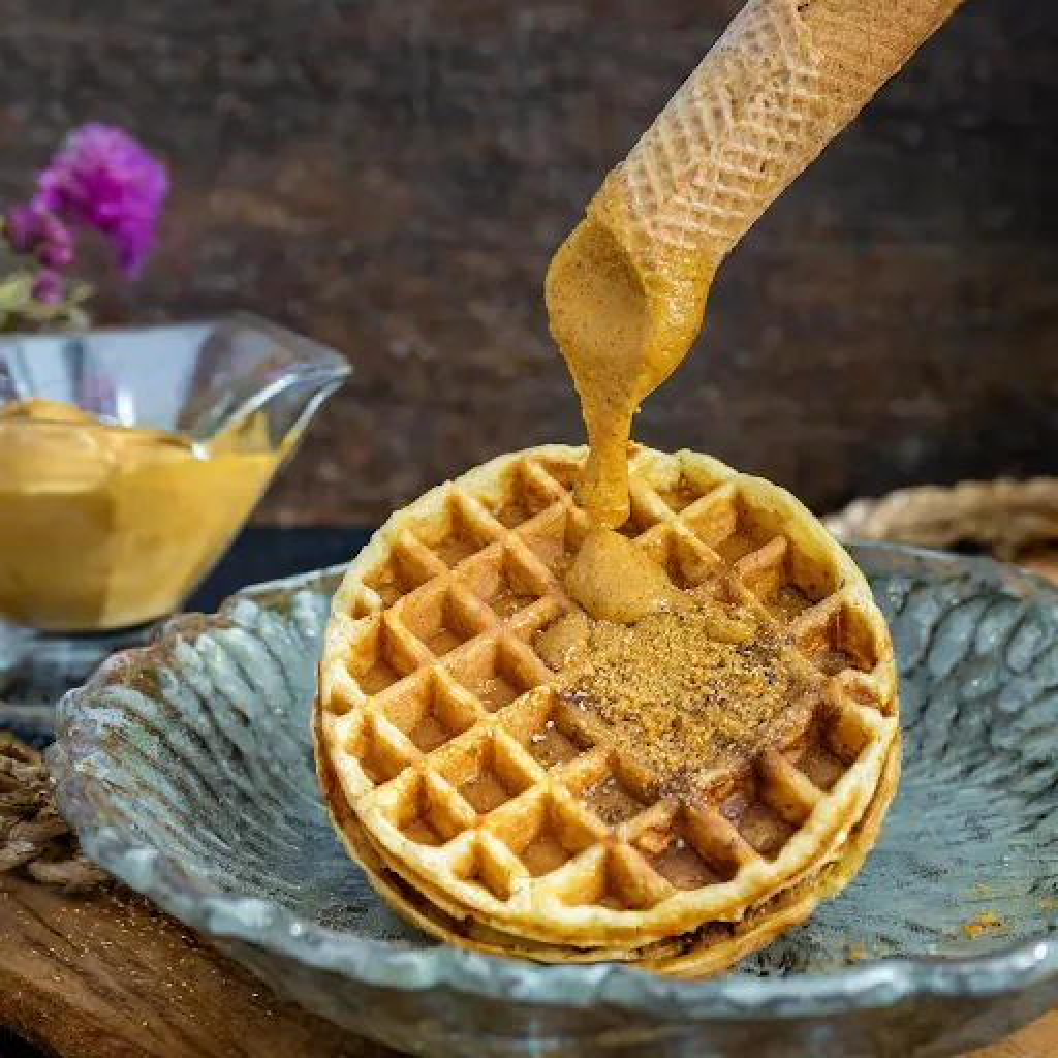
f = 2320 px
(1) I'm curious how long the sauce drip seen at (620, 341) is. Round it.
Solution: 6 centimeters
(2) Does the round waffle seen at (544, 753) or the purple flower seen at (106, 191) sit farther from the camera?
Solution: the purple flower
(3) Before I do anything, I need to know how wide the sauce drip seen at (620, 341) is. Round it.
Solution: 2 centimeters
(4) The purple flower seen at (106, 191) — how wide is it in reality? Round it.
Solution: 3 centimeters
